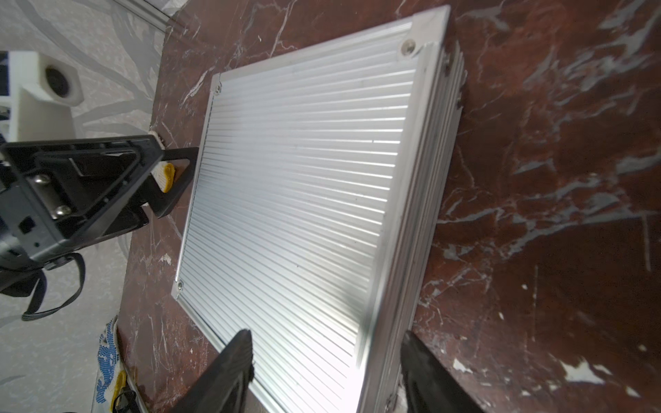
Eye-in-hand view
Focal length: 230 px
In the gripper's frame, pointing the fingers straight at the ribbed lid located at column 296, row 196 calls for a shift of 1.7 centimeters left and 3.2 centimeters up.
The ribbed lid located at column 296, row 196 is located 7.3 centimeters from the end effector's fingertips.
